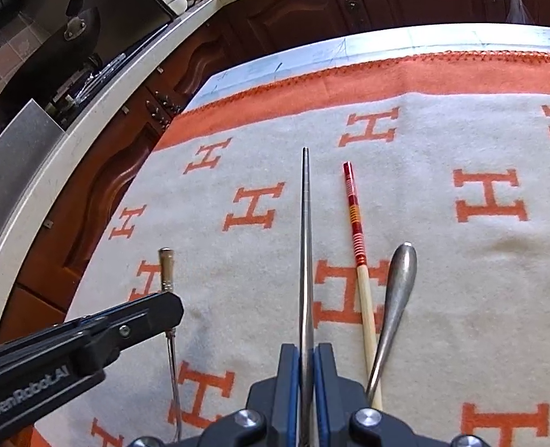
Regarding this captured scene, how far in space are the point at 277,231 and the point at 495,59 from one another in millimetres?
285

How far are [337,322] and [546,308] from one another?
116 millimetres

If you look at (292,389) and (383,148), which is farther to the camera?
(383,148)

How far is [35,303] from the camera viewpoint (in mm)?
344

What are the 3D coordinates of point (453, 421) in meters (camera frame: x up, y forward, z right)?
(-0.088, 0.113, 0.080)

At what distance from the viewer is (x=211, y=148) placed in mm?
351

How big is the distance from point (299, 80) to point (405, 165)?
203 millimetres

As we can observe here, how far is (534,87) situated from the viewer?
20.9 centimetres

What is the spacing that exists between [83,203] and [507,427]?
0.531m

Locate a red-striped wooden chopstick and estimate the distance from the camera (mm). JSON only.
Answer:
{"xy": [353, 214], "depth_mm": 205}

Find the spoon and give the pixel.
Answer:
[167,263]

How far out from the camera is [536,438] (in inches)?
3.43

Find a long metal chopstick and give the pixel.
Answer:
(307,231)

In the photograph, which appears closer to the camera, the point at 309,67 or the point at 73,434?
the point at 73,434

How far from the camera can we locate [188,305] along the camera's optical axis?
229 millimetres

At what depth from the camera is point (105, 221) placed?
475 millimetres

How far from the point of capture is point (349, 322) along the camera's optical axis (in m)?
0.169

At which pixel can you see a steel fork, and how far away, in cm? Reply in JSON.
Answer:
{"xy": [398, 290], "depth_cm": 16.5}

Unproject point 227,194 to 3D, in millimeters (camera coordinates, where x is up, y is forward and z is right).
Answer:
(26, 285, -41)

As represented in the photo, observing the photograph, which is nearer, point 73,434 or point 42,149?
point 73,434

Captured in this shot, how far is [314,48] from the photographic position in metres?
0.428
